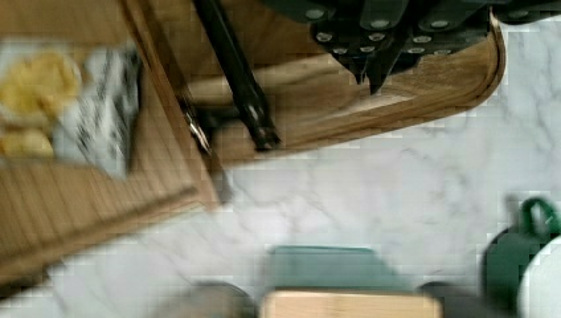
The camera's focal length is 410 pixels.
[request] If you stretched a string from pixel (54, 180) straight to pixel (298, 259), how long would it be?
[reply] about 23.7 centimetres
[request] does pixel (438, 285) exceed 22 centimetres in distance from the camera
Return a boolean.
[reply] true
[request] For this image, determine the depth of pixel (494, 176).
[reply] about 41.5 centimetres
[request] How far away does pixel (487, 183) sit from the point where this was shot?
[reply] about 41.5 centimetres
